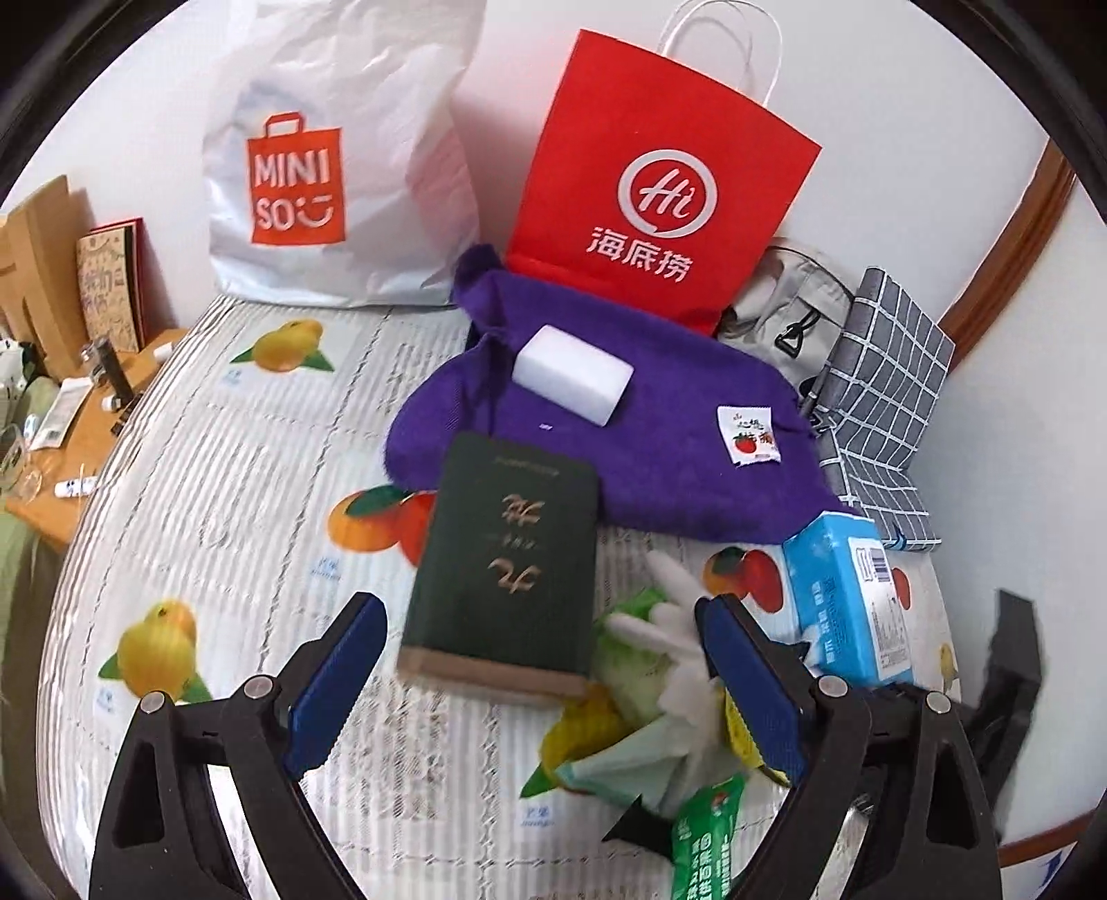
quick check: the green packet located at [705, 823] or the grey checked cloth located at [882, 379] closer to cam? green packet
quick check: the white plastic shopping bag located at [340, 192] or the red paper carrier bag located at [663, 183] closer to cam? white plastic shopping bag
What's the actual width across the dark green hardback book located at [505, 582]? [mm] 75
Range to the dark green hardback book located at [505, 582]? [mm] 171
In the actual world, the dark green hardback book located at [505, 582] is how far from the white plastic shopping bag located at [340, 192]? [mm] 260
